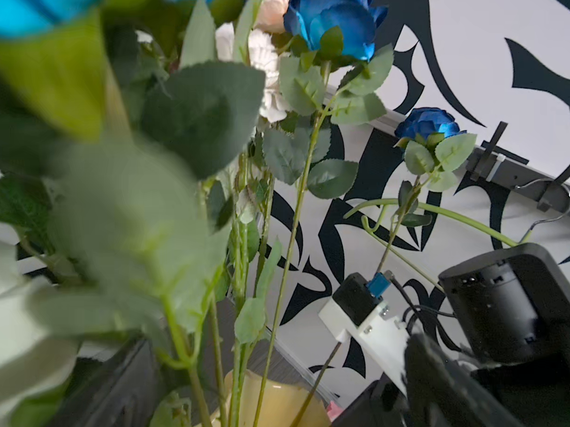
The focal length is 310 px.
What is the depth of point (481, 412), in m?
0.06
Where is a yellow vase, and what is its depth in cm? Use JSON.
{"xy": [284, 397], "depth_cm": 27.8}
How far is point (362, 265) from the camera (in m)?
0.55
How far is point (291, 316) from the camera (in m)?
0.65
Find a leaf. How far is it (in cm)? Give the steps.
Pixel: (331, 177)
Endpoints: (309, 175), (353, 183)
Apparent size = √((353 - 309)² + (183 - 175)²) = 45 px
Real size ≈ 3.4 cm
Depth = focal length · real size / apparent size = 310 · 3.4 / 45 = 23.4 cm
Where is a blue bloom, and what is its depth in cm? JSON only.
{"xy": [428, 120], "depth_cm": 35.8}
